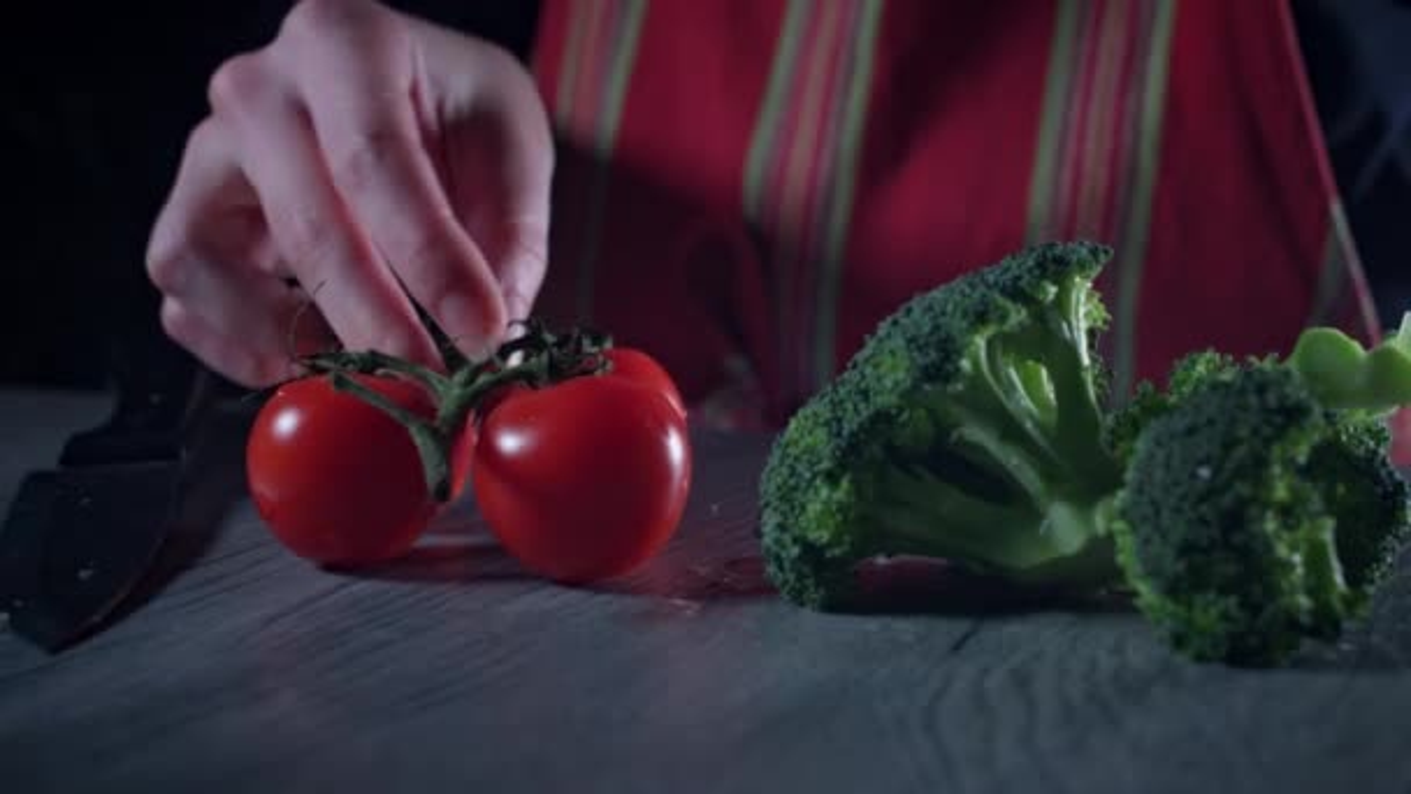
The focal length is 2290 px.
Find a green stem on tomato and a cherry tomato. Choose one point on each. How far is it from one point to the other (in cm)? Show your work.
Green stem on tomato: pixel (465, 384), depth ≈ 50.4 cm
Cherry tomato: pixel (585, 470), depth ≈ 48.9 cm
Difference in the image plane ≈ 3.3 cm
Depth difference = 50.4 - 48.9 = 1.5 cm
Distance = √(difference in the image plane² + depth difference²) = √(3.3² + 1.5²) = 3.6 cm
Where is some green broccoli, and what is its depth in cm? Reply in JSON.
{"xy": [957, 437], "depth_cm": 47.6}
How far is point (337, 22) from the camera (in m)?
0.62
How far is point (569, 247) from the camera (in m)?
0.74
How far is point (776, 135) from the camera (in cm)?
70.8
